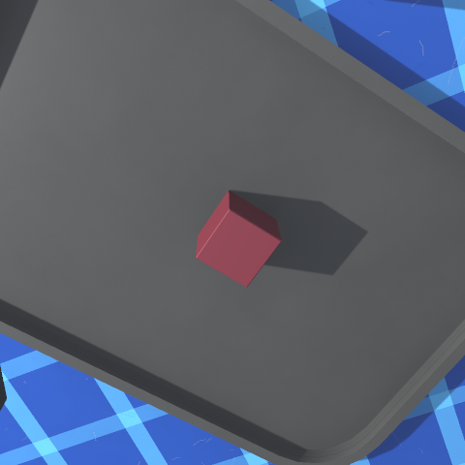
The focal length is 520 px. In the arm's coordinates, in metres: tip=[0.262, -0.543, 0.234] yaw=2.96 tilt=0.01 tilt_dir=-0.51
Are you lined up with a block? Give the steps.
Block: at (237, 239)
Spot straight below the gripper: (231, 151)
Offset right in the picture ≈ 0.002 m
Offset up in the picture ≈ -0.034 m
Picture right, in the arm's axes = (cos(yaw), sin(yaw)) = (cos(2.96), sin(2.96)) = (-0.984, 0.181)
Picture up, in the arm's axes = (-sin(yaw), cos(yaw)) = (-0.181, -0.984)
Move = offset right · picture right + offset up · picture up = 0.002 · (-0.984, 0.181) + (-0.034) · (-0.181, -0.984) = (0.004, 0.034) m
Target = tip + move = (0.262, -0.543) + (0.004, 0.034) = (0.266, -0.509) m
Distance to move = √(0.004² + 0.034²) = 0.034 m
Lined up (within 0.02 m)? 0.034 ≥ 0.02, so no
